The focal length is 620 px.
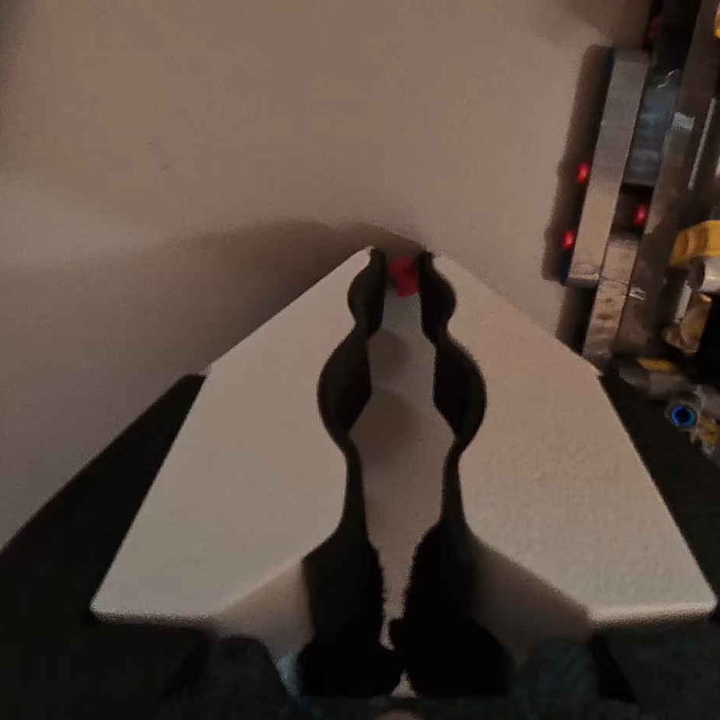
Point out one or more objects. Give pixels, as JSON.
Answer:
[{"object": "small red pin", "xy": [401, 276]}]

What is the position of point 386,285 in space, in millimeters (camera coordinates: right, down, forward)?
(7, -19, 156)

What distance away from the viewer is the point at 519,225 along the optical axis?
0.491 ft

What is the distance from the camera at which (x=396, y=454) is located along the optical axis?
0.572ft

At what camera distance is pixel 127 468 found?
0.275 feet

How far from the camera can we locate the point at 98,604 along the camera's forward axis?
69mm

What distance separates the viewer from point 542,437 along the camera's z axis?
0.084m

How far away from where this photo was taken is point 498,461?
0.265 feet

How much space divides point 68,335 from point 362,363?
91mm

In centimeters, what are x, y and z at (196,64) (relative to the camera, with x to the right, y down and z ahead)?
(-3.5, -6.5, 13.6)

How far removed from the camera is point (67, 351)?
0.531 feet

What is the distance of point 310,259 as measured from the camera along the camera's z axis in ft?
0.503

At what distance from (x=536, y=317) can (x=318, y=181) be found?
0.214ft

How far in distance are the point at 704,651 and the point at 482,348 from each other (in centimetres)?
5.3
